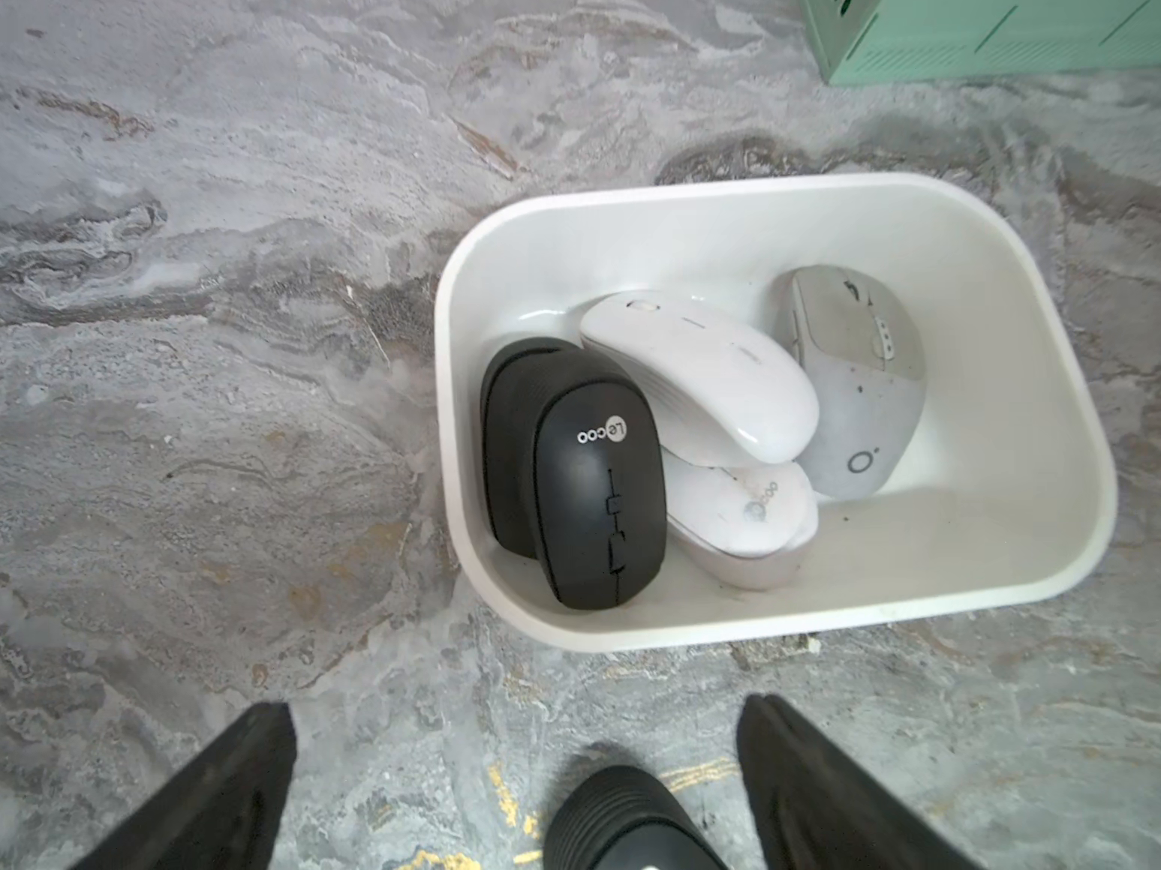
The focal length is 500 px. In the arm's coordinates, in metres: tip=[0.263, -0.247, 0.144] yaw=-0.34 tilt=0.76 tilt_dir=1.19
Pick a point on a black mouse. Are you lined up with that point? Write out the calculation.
Black mouse: at (594, 500)
Spot straight below the gripper: (505, 643)
Offset right in the picture ~ 0.032 m
Offset up in the picture ~ 0.051 m
Picture right, in the arm's axes = (cos(yaw), sin(yaw)) = (cos(-0.34), sin(-0.34)) = (0.943, -0.333)
Picture up, in the arm's axes = (-sin(yaw), cos(yaw)) = (0.333, 0.943)
Move = offset right * picture right + offset up * picture up = 0.032 * (0.943, -0.333) + 0.051 * (0.333, 0.943) = (0.047, 0.037) m
Target = tip + move = (0.263, -0.247) + (0.047, 0.037) = (0.310, -0.210) m
Length of the move = sqrt(0.047**2 + 0.037**2) = 0.060 m
Lined up (within 0.02 m)? 0.060 >= 0.02, so no
